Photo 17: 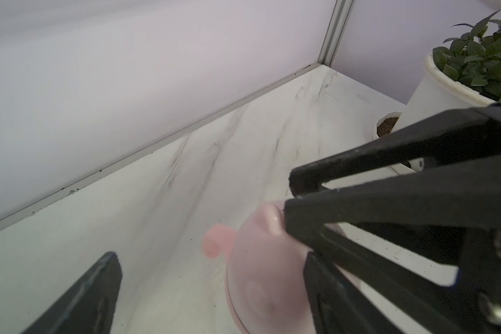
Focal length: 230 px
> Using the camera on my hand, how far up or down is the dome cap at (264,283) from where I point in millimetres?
18 mm down
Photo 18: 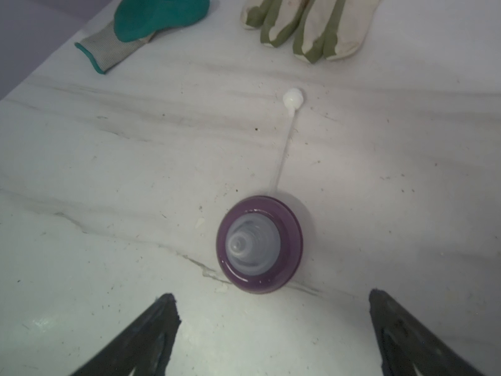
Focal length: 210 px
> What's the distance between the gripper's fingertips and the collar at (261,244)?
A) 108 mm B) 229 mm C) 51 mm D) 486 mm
C
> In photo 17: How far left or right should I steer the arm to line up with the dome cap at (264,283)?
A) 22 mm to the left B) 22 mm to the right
B
